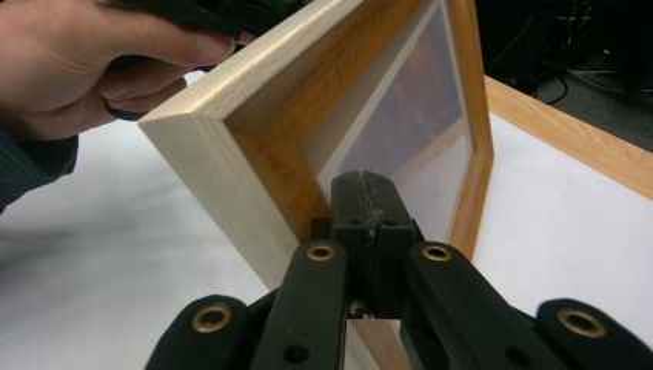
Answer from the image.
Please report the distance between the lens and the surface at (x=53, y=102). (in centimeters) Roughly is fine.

It's 16 centimeters away.

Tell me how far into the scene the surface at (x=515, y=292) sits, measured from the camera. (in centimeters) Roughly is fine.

About 23 centimeters from the camera.

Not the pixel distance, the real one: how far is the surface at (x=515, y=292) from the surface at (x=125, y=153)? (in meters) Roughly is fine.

About 0.38 meters, straight-line.

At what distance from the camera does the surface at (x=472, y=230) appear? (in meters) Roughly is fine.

About 0.26 meters.

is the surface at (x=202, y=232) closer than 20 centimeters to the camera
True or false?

false

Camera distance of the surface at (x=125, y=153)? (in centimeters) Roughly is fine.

36 centimeters from the camera.

